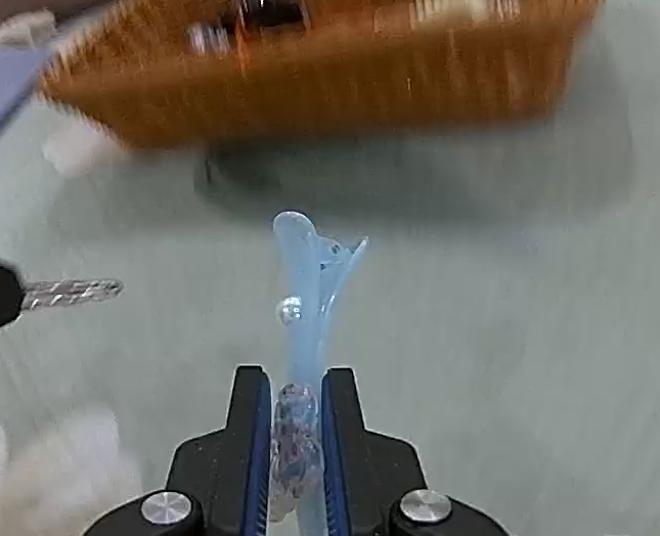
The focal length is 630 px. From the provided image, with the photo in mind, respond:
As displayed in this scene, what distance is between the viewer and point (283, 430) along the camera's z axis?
12.2 centimetres

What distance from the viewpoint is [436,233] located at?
0.236 meters

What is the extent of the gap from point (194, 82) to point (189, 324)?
4.23 inches

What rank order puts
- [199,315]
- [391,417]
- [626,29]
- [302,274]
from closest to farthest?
[302,274] → [391,417] → [199,315] → [626,29]

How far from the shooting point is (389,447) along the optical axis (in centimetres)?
9.9

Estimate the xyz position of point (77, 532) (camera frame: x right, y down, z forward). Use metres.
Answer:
(-0.081, 0.087, 0.180)

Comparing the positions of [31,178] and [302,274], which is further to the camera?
[31,178]

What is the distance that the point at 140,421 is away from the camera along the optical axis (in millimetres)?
207

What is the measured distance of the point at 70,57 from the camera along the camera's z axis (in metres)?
0.326

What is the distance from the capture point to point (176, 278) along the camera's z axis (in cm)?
25.7

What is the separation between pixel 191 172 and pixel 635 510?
0.257 meters

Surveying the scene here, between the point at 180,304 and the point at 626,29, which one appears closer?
the point at 180,304

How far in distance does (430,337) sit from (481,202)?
68 mm

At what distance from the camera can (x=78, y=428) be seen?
212 mm

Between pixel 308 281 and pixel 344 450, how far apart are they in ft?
0.184

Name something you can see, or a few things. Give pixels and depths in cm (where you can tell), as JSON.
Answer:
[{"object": "basket", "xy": [331, 87], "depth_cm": 26.3}, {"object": "silver clip", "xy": [75, 289]}, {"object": "blue hair clip", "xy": [310, 281], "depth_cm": 14.5}]

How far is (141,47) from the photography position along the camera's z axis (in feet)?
1.240

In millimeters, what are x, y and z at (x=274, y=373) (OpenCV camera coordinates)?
(-18, 35, 207)
